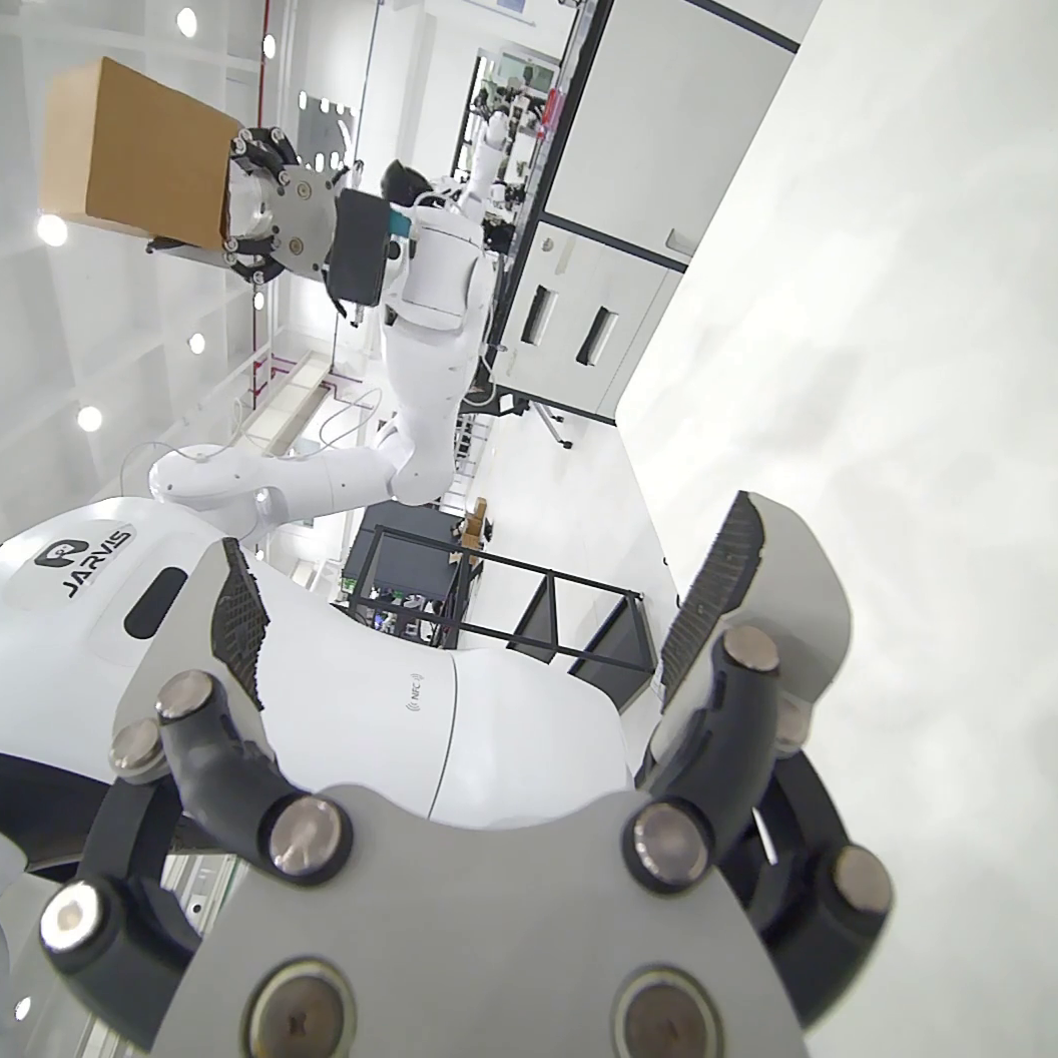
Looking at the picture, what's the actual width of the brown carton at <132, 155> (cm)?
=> 10.1 cm.
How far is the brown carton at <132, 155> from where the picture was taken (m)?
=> 0.252 m.
